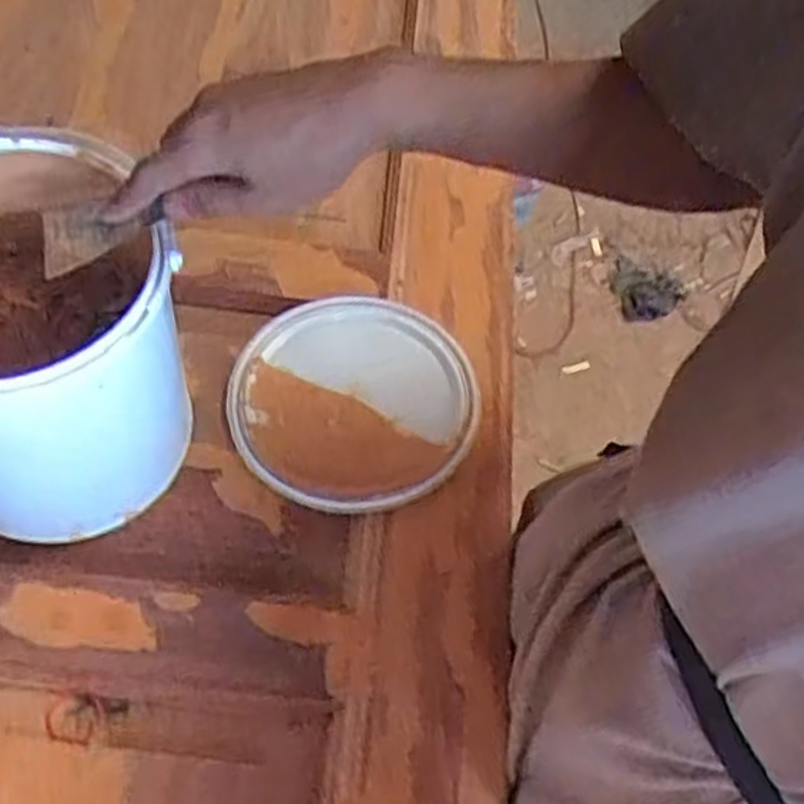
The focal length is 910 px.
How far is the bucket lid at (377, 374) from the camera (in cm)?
64.8
